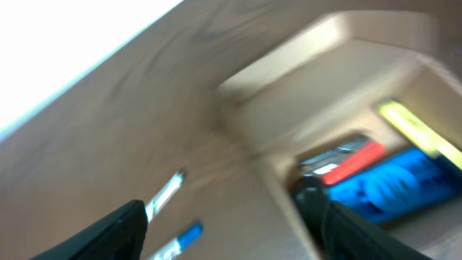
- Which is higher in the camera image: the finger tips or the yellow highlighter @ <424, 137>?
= The yellow highlighter @ <424, 137>.
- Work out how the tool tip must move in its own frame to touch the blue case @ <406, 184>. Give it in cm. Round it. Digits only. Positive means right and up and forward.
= 19, -9, 13
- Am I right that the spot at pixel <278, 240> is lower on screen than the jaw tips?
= Yes.
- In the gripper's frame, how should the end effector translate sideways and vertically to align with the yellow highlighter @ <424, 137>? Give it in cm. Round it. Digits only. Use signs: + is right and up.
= 21, -5
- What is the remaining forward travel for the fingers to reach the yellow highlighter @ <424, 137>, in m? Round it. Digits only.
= 0.16
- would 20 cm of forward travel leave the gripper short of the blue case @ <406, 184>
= No.
